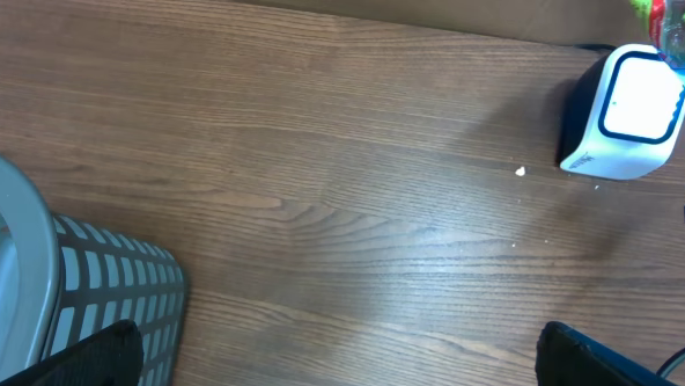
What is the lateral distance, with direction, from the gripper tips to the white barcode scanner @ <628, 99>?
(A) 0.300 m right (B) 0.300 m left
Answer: A
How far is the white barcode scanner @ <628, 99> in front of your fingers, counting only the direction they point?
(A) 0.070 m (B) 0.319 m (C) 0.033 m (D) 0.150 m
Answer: B
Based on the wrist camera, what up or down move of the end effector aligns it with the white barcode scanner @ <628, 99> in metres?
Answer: 0.006 m up
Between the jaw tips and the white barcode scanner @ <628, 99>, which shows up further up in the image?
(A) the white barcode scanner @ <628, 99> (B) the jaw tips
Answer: A
